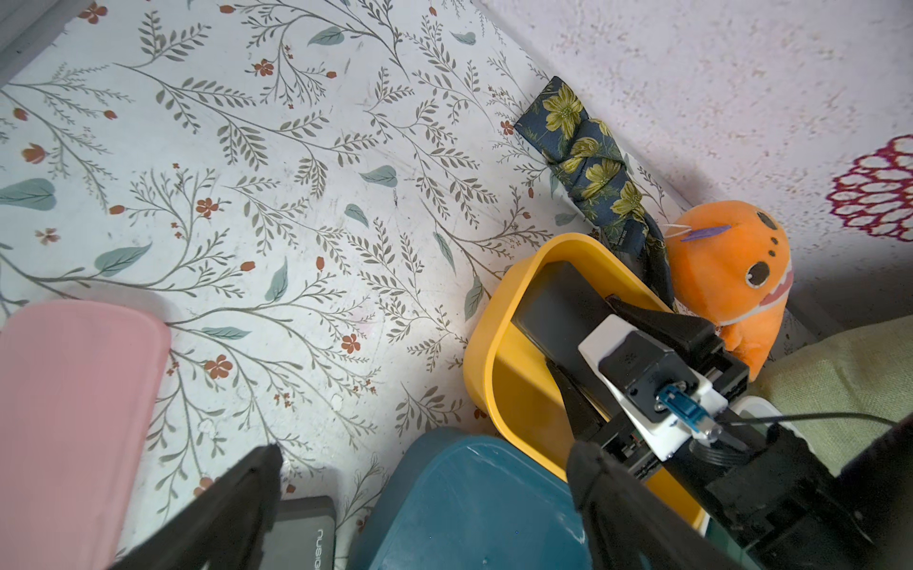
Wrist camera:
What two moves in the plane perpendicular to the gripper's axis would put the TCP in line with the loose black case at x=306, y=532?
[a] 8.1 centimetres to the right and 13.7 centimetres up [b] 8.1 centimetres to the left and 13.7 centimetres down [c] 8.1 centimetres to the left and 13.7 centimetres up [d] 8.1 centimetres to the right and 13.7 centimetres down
b

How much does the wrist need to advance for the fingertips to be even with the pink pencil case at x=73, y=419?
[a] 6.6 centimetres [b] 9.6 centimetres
a

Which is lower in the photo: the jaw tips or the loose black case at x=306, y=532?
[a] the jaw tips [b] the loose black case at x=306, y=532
b

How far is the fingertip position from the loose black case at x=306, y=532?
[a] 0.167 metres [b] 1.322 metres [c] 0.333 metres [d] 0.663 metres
a

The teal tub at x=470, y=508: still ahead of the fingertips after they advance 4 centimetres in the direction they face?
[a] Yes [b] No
a

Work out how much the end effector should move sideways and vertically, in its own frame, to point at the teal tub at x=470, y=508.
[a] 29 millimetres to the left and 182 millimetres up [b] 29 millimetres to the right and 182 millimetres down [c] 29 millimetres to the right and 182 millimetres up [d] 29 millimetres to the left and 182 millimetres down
b

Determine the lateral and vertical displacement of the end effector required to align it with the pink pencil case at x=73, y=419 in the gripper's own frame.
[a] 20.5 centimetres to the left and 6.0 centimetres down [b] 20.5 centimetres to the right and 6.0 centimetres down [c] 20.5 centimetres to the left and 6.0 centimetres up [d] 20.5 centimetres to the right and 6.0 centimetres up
a

